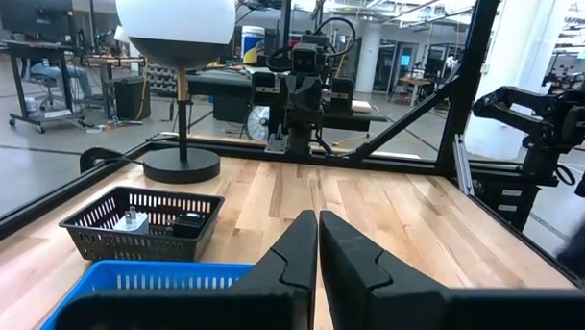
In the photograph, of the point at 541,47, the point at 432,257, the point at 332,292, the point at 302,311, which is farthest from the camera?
the point at 541,47

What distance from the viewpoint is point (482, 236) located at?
61.2 cm

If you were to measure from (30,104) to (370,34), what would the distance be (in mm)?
4473

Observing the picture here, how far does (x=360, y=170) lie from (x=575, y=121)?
19.87 inches

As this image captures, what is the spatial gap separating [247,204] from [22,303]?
1.270 ft

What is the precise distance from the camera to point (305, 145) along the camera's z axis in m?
0.938

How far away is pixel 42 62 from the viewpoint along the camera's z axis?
3807mm

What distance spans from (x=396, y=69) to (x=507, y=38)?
4.405 ft

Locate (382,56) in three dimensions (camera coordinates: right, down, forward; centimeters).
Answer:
(127.6, -153.5, 442.0)

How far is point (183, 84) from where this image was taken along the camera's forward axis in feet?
2.106

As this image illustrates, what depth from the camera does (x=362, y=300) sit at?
0.061 m

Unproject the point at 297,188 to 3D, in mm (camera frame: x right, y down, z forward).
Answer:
(11, 56, 760)

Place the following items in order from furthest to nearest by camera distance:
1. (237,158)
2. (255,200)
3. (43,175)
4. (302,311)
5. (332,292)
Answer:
(43,175)
(237,158)
(255,200)
(332,292)
(302,311)

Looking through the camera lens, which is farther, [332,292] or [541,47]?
[541,47]

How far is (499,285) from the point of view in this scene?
1.540 feet

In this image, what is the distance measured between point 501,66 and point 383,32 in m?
1.586

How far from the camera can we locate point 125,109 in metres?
4.115

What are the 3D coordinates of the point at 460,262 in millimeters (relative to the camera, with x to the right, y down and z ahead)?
(283, 164, 520)

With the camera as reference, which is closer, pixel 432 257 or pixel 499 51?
pixel 432 257

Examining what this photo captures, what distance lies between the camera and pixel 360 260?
6.9 centimetres

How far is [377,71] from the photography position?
450.2cm

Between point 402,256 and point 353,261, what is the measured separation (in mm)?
503
